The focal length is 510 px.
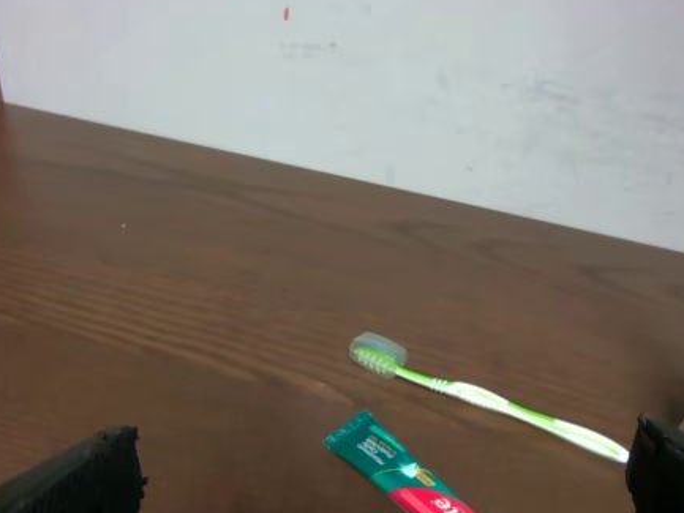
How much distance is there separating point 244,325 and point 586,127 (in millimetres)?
423

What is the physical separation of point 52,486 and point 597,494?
11.94 inches

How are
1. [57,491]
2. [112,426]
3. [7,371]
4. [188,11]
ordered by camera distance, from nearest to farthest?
[57,491], [112,426], [7,371], [188,11]

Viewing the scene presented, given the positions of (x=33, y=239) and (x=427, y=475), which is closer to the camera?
(x=427, y=475)

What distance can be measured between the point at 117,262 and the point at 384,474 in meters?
0.275

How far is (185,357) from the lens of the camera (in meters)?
0.341

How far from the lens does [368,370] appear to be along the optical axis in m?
0.352

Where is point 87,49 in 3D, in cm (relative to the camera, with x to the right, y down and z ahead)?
(-29.7, -24.3, 62.4)

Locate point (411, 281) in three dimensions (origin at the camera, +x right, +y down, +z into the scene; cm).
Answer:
(6.3, 2.3, 45.5)

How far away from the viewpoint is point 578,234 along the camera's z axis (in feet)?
1.936

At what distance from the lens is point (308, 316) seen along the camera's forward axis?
0.394 metres

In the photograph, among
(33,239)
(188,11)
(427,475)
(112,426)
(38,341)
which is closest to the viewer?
(427,475)

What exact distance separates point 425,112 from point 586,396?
352 mm

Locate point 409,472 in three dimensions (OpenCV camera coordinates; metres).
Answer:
(0.036, 0.115, 0.267)

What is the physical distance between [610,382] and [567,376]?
3.3 cm

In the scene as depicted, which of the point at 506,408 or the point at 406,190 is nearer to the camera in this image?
the point at 506,408

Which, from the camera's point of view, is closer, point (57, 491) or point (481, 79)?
point (57, 491)

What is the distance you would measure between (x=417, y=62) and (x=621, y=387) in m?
0.379

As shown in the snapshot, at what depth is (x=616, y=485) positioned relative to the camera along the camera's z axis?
293 mm

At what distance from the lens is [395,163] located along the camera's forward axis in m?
0.612

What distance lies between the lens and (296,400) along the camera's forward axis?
12.64 inches

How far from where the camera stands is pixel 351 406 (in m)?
0.322

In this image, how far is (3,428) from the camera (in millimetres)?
280
